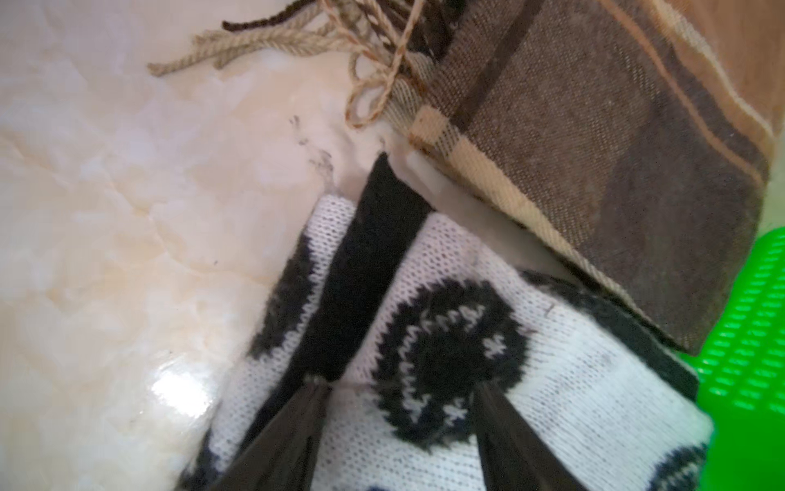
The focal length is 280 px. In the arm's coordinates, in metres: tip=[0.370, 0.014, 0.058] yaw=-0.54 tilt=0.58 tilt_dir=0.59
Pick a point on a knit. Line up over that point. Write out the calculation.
Knit: pixel (573, 403)
Where the gripper would land: (395, 398)
Error right in the picture ≈ 0.079 m
Error up in the picture ≈ -0.013 m
Picture right, in the arm's axes = (cos(yaw), sin(yaw)) = (cos(-0.54), sin(-0.54)) = (0.858, -0.514)
Picture up, in the arm's axes = (-sin(yaw), cos(yaw)) = (0.514, 0.858)
Move = error right · picture right + error up · picture up = 0.079 · (0.858, -0.514) + (-0.013) · (0.514, 0.858) = (0.061, -0.052) m
Target = tip + move = (0.370, 0.014) + (0.061, -0.052) = (0.431, -0.038) m
Length of the move = √(0.061² + (-0.052)²) = 0.080 m
Lined up before the move (within 0.02 m)? 0.080 ≥ 0.02, so no
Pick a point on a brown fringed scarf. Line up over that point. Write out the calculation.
Brown fringed scarf: pixel (616, 148)
Where the gripper would land: (395, 398)
Error right in the picture ≈ 0.129 m
Error up in the picture ≈ 0.100 m
Picture right, in the arm's axes = (cos(yaw), sin(yaw)) = (cos(-0.54), sin(-0.54)) = (0.858, -0.514)
Picture up, in the arm's axes = (-sin(yaw), cos(yaw)) = (0.514, 0.858)
Move = error right · picture right + error up · picture up = 0.129 · (0.858, -0.514) + 0.100 · (0.514, 0.858) = (0.162, 0.019) m
Target = tip + move = (0.370, 0.014) + (0.162, 0.019) = (0.532, 0.033) m
Length of the move = √(0.162² + 0.019²) = 0.163 m
Lined up before the move (within 0.02 m)? 0.163 ≥ 0.02, so no
